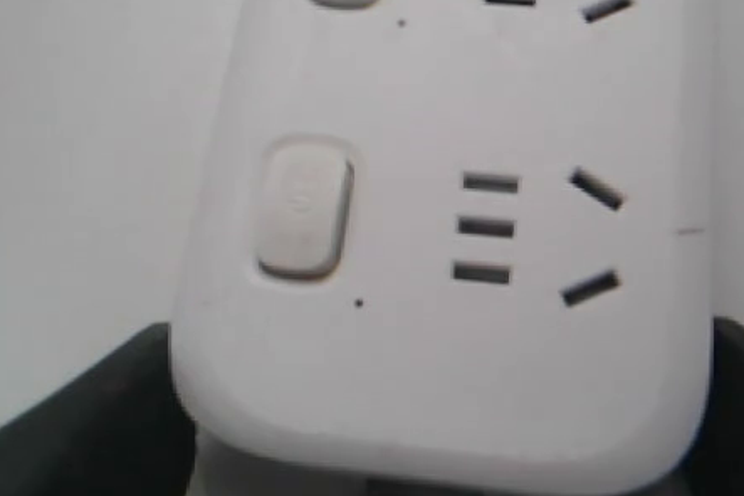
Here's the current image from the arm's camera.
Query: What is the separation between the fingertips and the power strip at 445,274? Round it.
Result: 0.03 m
